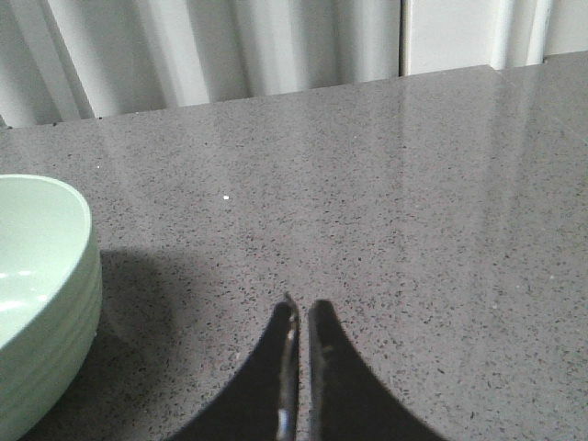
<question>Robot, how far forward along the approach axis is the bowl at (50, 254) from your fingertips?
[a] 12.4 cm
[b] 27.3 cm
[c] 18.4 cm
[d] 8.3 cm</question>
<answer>[c]</answer>
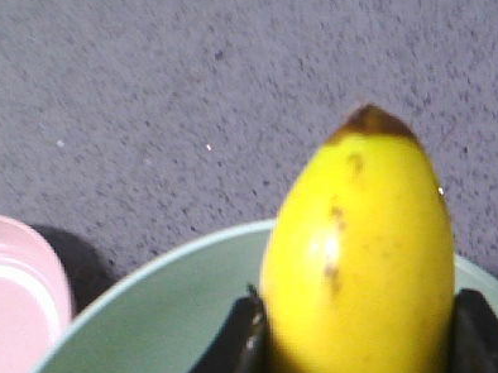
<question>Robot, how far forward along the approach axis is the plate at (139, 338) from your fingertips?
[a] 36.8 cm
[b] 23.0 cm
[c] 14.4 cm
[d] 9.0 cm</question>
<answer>[d]</answer>
